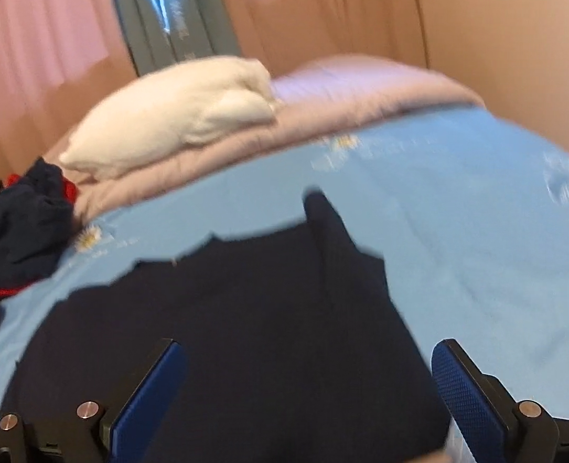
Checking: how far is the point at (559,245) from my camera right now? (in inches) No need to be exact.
Looks like 11 inches.

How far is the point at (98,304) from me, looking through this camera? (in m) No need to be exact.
I'd say 0.40 meters.

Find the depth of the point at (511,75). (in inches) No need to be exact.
Depth: 34 inches.

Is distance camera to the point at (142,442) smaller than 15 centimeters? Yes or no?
yes

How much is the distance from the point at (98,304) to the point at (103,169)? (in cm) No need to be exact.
I'd say 42 centimeters.

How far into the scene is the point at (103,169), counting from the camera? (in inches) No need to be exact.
The point at (103,169) sits about 27 inches away.

